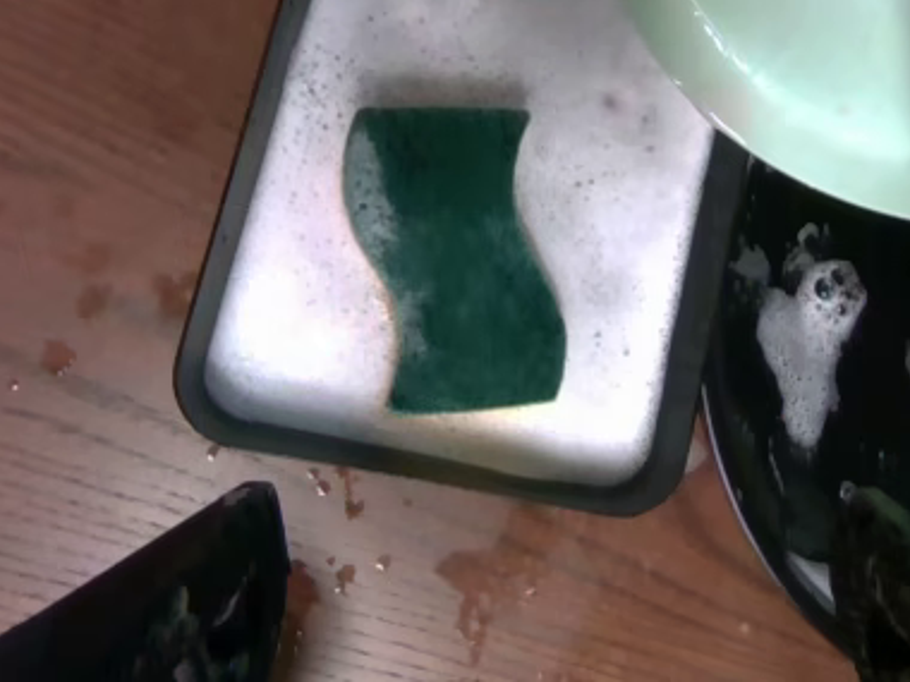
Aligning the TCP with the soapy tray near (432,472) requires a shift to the left.
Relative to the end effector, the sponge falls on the left.
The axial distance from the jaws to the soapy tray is 156 mm.
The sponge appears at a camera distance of 291 mm.
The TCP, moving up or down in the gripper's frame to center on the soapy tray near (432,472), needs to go 132 mm down.
